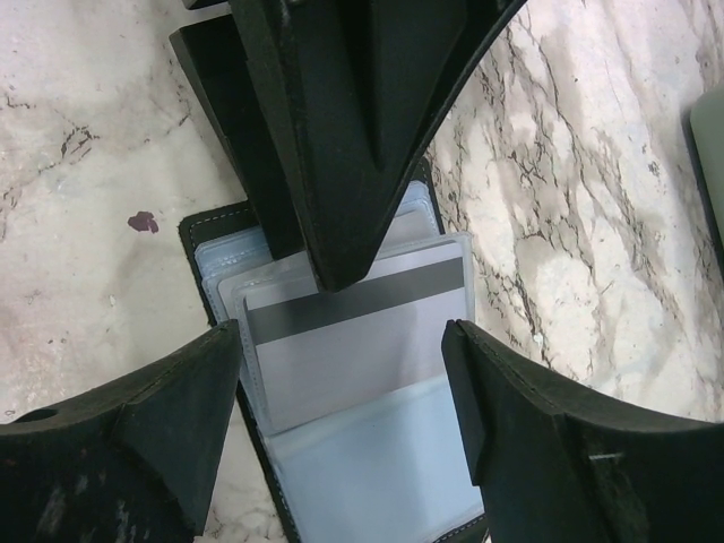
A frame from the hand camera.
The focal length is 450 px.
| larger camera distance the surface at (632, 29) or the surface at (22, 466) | surface at (632, 29) |
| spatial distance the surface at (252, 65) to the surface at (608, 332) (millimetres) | 230 |
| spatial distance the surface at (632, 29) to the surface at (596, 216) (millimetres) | 118 |
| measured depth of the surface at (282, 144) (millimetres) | 105 |
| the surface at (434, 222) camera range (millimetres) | 190 |
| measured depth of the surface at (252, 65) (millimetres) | 97 |
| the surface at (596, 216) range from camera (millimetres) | 243 |
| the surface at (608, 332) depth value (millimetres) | 244 |
